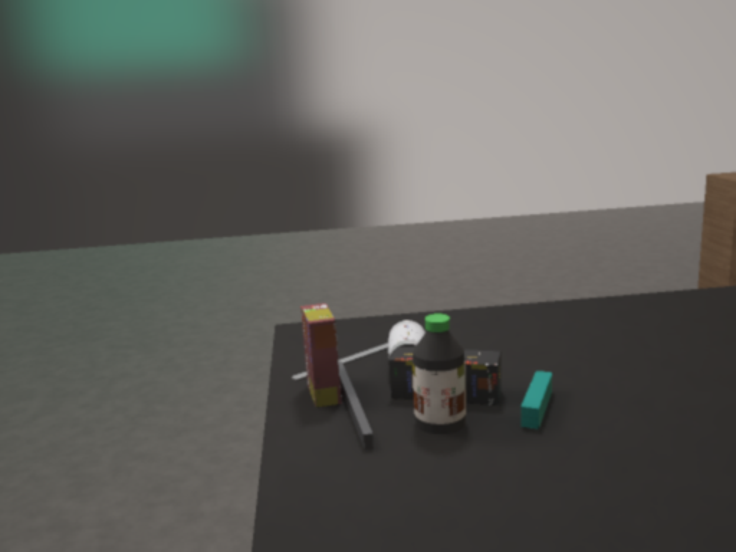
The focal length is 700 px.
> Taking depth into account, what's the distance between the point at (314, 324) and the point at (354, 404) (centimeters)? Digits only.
12.1
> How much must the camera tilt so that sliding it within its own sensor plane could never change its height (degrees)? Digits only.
74
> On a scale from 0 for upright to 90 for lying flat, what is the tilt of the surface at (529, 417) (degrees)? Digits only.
0
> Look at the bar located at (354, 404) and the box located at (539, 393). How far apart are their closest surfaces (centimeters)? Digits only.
19.3
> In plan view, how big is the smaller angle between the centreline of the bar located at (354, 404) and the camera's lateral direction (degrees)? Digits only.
79
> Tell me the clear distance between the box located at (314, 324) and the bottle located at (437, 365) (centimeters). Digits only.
11.6
